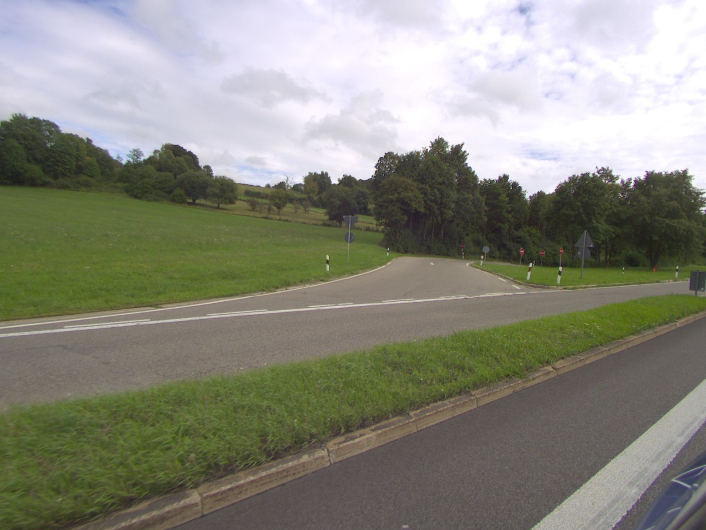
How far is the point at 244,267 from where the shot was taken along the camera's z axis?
21.1m

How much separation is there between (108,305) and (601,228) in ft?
231

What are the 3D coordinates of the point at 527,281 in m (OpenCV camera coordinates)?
(9.36, 0.89, 24.35)

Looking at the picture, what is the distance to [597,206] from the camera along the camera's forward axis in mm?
67288

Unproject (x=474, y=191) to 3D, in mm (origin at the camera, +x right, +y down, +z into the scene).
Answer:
(19639, -11597, 72955)

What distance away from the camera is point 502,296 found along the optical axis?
1728 cm

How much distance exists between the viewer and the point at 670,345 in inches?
327

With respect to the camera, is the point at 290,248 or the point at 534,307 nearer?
the point at 534,307

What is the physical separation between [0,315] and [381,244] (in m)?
56.1

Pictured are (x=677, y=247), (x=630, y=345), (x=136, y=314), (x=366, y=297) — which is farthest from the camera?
(x=677, y=247)

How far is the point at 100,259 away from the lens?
1934 centimetres

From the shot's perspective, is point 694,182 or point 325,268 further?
point 694,182

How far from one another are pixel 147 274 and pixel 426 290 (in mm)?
10884

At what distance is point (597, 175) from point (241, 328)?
72.6 m

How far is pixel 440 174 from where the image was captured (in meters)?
68.3

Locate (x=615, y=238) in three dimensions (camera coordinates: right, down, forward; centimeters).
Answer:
(4193, -414, 7298)

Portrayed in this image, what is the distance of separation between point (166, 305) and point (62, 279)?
15.1 feet

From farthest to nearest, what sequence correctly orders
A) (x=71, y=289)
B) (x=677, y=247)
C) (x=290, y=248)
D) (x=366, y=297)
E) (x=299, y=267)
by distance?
1. (x=677, y=247)
2. (x=290, y=248)
3. (x=299, y=267)
4. (x=366, y=297)
5. (x=71, y=289)

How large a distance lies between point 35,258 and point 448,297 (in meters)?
17.1

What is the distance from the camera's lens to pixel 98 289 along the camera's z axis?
480 inches

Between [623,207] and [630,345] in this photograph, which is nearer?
[630,345]

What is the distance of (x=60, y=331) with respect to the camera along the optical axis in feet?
25.3

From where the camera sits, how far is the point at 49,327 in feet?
27.1
